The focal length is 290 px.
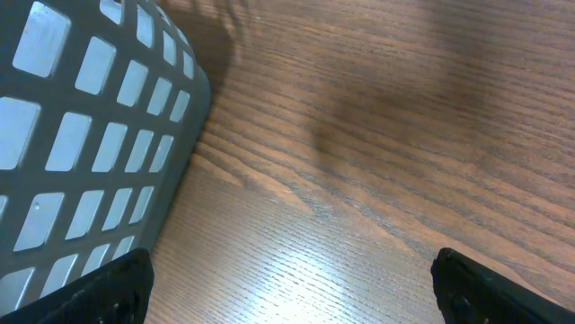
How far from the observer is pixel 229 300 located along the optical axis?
8.90 inches

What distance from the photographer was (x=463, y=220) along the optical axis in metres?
0.19

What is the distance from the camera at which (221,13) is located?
0.826 feet

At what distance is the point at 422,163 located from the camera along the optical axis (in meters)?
0.20

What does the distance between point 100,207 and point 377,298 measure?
181 millimetres

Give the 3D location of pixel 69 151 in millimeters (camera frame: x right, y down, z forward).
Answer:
(-94, -5, 123)

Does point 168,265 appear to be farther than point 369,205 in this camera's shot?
Yes

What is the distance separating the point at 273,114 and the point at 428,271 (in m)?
0.16

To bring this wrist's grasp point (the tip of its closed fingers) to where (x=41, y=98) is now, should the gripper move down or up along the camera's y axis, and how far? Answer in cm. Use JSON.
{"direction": "up", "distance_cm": 5.7}

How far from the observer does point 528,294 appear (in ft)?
0.21

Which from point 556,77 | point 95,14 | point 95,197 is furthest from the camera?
point 556,77

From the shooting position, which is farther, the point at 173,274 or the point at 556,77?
the point at 173,274

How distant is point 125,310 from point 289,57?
0.20 m

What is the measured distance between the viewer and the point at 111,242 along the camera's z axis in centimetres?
17.5

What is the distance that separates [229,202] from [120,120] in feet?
0.36

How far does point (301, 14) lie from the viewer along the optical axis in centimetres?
23.2

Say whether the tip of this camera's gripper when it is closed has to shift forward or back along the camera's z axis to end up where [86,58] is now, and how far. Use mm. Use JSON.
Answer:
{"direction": "forward", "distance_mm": 20}

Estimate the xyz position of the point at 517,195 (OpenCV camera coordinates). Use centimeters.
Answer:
(14.4, 2.1, 18.3)

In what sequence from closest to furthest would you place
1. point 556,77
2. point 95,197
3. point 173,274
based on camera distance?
point 95,197
point 556,77
point 173,274

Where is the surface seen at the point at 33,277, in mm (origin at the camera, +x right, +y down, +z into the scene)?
(-114, 51, 128)

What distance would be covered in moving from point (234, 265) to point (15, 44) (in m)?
0.18

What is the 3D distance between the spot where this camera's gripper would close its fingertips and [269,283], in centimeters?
13.7

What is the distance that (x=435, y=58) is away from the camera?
0.666 ft

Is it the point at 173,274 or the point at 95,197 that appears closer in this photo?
the point at 95,197

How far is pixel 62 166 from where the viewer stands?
122mm

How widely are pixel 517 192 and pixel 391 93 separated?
4.04 inches

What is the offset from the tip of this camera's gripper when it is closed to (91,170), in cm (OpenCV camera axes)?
(-9.4, -3.0, 4.3)
